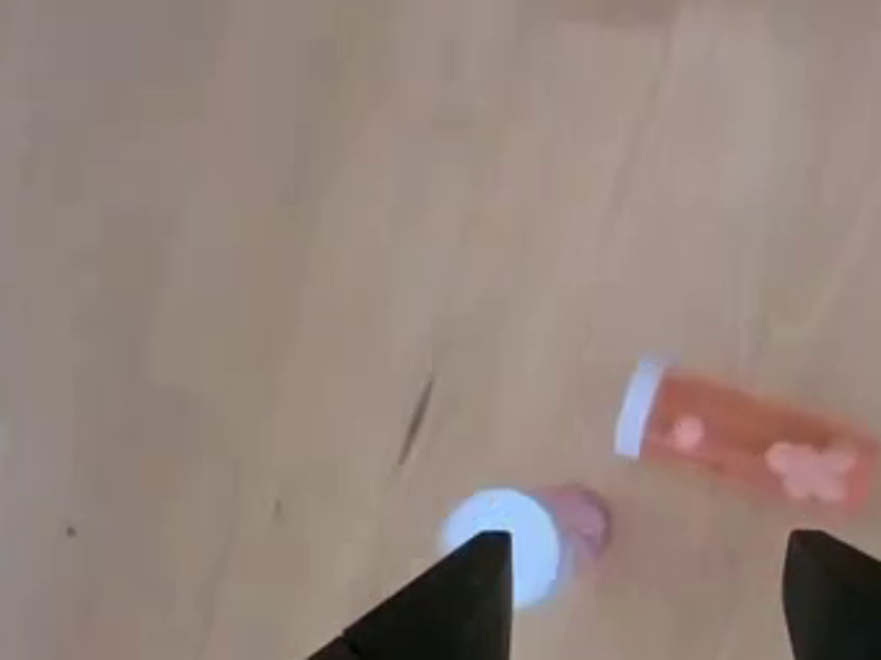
Report the distance the white cap seen at (638,409) lies ahead of the fingertips along the gripper's heading. (Unit: centimeters) 14.9 centimeters.
So if I just push forward from here, do I pass within 1 centimeter of the white cap seen at (638,409)? Return a boolean. False
